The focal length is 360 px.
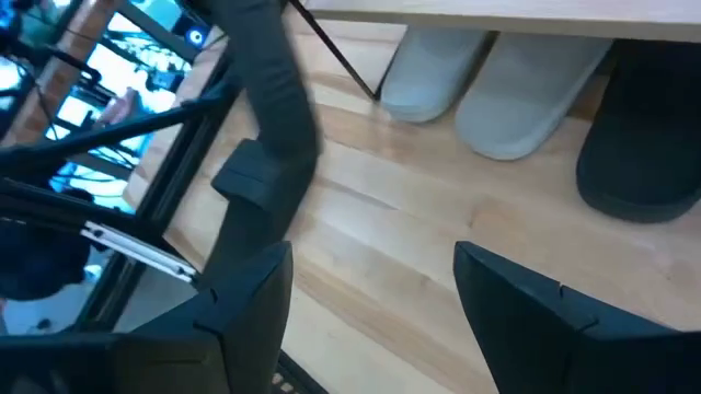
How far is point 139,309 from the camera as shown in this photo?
0.531 m

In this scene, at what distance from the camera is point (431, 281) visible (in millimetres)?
322

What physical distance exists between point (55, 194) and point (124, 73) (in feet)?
6.663

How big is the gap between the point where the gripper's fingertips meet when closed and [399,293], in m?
0.241

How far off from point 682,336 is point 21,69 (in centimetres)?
170.0

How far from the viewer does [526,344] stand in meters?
0.071

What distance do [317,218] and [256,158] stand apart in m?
0.101

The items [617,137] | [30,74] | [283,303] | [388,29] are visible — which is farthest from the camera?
[30,74]

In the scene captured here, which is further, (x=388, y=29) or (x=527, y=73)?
(x=388, y=29)

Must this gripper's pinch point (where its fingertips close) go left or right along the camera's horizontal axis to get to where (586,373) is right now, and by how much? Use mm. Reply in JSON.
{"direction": "right", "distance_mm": 28}

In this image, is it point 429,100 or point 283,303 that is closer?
point 283,303

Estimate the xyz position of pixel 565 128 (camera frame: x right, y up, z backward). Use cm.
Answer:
(18.8, 5.9, -30.5)

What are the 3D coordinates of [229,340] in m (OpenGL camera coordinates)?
(-0.021, -0.025, -0.061)

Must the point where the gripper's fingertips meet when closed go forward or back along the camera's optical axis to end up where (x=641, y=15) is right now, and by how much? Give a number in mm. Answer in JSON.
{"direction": "forward", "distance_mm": 63}

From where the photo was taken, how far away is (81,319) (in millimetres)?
558

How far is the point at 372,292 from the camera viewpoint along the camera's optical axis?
349mm

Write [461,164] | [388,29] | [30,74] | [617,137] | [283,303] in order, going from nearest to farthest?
[283,303] < [617,137] < [461,164] < [388,29] < [30,74]

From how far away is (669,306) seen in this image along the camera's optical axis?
23.7 centimetres

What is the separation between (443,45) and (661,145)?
20.7 cm

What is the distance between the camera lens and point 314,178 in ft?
1.425

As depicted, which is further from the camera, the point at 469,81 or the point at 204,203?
the point at 204,203

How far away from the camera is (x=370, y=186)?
1.280 ft

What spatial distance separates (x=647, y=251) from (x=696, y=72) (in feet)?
0.431

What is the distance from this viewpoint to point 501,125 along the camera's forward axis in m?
0.311

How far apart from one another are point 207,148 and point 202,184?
0.061 m

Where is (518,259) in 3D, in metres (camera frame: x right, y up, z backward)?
(0.140, -0.052, -0.292)

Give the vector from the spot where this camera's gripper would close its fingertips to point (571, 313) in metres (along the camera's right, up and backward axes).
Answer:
(0.029, -0.002, 0.047)
